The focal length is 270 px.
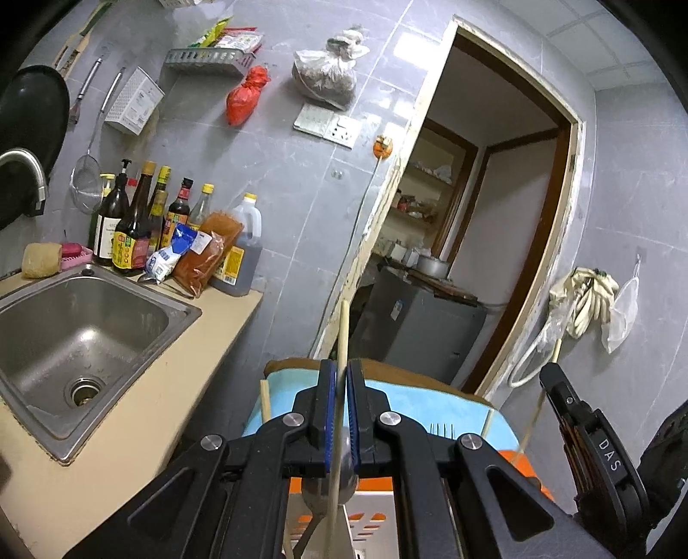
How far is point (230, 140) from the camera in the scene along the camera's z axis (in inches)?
23.24

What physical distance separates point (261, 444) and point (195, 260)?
0.586 m

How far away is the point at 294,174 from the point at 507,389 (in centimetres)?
113.8

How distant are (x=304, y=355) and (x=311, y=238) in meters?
0.356

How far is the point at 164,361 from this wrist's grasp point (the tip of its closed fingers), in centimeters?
31.8

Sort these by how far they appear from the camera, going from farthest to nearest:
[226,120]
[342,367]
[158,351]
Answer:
[226,120], [158,351], [342,367]

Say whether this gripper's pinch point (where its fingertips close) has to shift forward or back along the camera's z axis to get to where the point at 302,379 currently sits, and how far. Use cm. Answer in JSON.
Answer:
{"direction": "forward", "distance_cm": 28.2}

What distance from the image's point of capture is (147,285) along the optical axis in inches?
18.84

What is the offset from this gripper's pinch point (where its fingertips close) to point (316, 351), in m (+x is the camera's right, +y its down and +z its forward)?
(-0.072, 0.124, 0.677)

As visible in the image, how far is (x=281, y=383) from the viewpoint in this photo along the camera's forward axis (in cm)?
39.6

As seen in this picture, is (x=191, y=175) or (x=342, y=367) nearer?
(x=342, y=367)

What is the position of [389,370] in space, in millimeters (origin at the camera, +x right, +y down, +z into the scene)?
(104, 149, 540)

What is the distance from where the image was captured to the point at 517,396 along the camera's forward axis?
2.910 feet

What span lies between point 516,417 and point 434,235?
155.8 centimetres

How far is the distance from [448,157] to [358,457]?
2.405m

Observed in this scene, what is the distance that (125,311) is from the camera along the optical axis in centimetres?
42.9

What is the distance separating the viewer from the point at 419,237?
2.101 metres

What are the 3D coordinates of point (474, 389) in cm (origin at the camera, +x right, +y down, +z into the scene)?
(58.4, 38.9, 100.7)

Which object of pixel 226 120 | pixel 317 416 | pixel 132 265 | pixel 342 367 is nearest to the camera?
pixel 317 416

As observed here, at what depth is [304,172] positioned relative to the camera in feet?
2.105

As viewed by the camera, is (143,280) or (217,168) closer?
(143,280)

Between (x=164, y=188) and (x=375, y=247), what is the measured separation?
1632 millimetres

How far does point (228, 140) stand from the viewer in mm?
589

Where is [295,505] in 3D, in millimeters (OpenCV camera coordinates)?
(-25, 116, 116)

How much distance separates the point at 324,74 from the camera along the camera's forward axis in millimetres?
477

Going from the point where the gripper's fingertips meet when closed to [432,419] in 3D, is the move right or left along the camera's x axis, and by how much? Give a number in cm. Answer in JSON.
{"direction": "right", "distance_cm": 16.4}

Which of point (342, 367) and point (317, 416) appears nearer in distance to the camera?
point (317, 416)
